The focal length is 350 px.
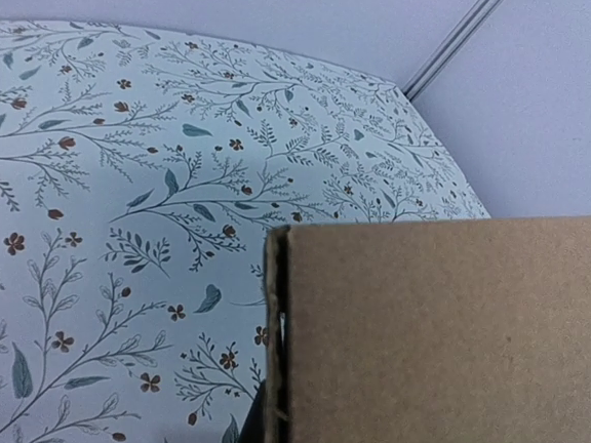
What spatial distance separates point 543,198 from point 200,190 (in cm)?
63.1

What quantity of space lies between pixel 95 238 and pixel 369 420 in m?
0.24

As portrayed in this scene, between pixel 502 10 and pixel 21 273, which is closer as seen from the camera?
pixel 21 273

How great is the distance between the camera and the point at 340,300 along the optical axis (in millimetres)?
56

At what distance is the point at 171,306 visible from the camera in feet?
0.77

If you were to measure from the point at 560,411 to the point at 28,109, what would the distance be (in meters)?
0.39

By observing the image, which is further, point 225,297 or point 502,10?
point 502,10

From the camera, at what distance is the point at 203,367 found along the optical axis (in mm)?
220

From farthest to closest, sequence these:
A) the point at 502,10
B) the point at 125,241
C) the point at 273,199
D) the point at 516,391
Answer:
the point at 502,10
the point at 273,199
the point at 125,241
the point at 516,391

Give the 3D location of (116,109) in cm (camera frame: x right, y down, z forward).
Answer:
(-17.7, -11.1, 30.2)

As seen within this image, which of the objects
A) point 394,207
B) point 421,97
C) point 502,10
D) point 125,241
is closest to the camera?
point 125,241

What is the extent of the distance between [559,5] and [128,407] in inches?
34.87

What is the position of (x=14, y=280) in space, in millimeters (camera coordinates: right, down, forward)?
(-187, 41, 180)

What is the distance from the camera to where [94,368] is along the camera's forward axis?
0.18 meters

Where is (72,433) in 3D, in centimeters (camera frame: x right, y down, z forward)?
(-13.1, 12.7, 15.2)

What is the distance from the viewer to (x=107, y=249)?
22.9 centimetres

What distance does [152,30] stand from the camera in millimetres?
407

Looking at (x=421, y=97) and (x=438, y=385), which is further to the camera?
(x=421, y=97)

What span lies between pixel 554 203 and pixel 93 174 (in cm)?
73.1

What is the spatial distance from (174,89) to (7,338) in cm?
30.4

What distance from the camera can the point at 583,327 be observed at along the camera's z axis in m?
0.05

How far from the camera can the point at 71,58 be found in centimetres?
30.6

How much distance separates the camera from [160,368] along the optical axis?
0.20 metres
